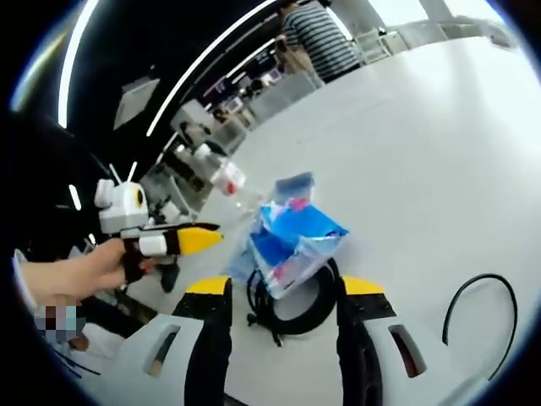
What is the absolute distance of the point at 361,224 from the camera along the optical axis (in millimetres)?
202

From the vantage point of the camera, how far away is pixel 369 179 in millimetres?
239

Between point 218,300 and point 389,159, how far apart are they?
27.8cm

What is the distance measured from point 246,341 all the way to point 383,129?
0.417m

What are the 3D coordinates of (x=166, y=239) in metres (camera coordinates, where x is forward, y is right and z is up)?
(0.145, -0.111, -0.042)

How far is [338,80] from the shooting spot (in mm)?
743

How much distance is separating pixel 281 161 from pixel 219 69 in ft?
15.979

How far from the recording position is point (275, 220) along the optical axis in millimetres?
248

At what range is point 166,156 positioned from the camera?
4055 mm

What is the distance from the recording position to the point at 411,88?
312 mm

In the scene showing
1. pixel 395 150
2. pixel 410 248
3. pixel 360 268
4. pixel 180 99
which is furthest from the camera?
pixel 180 99

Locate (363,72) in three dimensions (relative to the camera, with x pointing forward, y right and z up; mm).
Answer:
(632, 389, 590)

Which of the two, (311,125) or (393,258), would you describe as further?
(311,125)

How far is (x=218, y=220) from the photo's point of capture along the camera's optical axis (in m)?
0.482

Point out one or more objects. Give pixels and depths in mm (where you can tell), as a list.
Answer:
- bottle (226,178): 331 mm
- packet (296,241): 171 mm
- coiled black cable (296,306)
- worktop (406,144): 229 mm

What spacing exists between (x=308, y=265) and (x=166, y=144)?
5.198 m

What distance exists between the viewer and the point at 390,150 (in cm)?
24.4

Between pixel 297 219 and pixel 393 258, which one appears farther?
pixel 297 219
